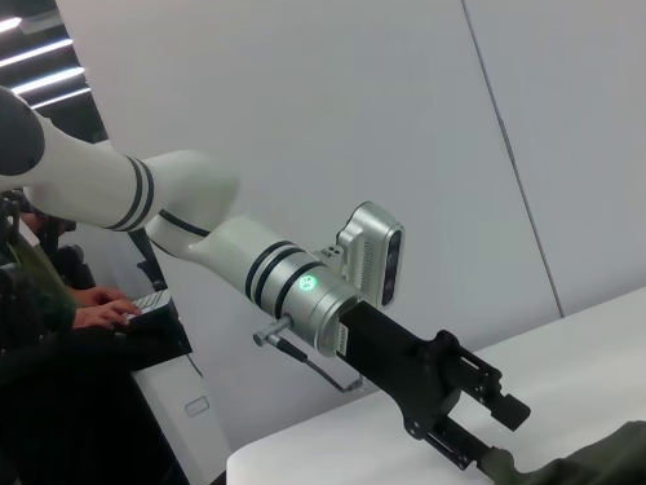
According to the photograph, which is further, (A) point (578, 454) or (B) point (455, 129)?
(B) point (455, 129)

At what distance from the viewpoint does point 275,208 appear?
2.777 ft

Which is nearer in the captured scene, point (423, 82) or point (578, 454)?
point (578, 454)

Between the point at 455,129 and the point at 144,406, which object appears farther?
the point at 144,406

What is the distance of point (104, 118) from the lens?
833 millimetres

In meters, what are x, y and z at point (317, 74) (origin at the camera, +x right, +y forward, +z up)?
(-0.006, 0.837, 0.179)

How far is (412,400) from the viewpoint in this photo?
0.538m

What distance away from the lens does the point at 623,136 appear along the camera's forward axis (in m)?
0.866

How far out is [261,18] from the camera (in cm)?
83.0

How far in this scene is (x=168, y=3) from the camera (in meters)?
0.824

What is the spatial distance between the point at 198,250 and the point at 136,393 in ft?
3.812

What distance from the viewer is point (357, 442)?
2.304ft

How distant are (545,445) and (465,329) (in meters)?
0.313

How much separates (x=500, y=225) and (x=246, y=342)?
30.9cm

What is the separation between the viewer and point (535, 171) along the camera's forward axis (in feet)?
2.824

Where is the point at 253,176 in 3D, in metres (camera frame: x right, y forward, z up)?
(-0.074, 0.843, 0.071)

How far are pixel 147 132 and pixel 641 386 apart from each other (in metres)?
0.539
